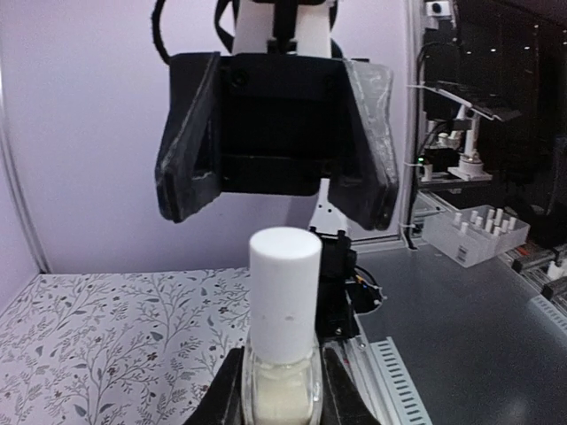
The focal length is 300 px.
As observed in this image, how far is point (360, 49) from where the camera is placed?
1.872ft

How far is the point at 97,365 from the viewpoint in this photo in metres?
0.396

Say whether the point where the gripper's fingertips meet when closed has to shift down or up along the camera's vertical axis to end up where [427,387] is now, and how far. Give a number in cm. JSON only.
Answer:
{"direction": "down", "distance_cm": 20.0}

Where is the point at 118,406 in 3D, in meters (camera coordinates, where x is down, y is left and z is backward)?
(0.285, 0.233, -0.326)

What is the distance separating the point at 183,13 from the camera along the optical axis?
51.2cm

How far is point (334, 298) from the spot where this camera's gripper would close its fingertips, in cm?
42.5

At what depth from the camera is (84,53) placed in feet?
1.712

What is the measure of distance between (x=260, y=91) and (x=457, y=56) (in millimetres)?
636

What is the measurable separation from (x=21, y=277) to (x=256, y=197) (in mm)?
688

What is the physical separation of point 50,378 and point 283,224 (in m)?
0.587

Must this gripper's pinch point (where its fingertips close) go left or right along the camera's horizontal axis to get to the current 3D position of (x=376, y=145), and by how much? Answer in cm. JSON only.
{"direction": "right", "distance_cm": 2.8}

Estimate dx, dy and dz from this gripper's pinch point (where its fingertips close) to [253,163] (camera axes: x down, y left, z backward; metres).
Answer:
(-0.073, 0.013, -0.050)

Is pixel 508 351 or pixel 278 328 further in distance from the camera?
pixel 508 351

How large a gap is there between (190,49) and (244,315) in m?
0.534

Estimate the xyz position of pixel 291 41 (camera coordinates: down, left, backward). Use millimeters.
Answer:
(-104, -6, -168)

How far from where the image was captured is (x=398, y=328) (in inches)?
18.09

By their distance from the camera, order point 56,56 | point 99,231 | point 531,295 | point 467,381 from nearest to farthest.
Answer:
1. point 467,381
2. point 531,295
3. point 56,56
4. point 99,231

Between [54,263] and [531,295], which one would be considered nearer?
[531,295]

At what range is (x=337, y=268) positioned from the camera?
1.482 ft

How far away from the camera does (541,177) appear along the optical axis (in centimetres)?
245.4

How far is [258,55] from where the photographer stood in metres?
0.121

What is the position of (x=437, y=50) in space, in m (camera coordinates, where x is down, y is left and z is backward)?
(-0.343, -0.338, -0.531)

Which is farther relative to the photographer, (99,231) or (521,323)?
(99,231)

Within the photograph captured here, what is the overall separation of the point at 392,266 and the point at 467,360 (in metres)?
0.290

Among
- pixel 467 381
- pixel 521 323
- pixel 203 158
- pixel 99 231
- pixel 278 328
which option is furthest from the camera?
pixel 99 231

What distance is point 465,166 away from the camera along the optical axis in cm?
111.0

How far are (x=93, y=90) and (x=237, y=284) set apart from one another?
542mm
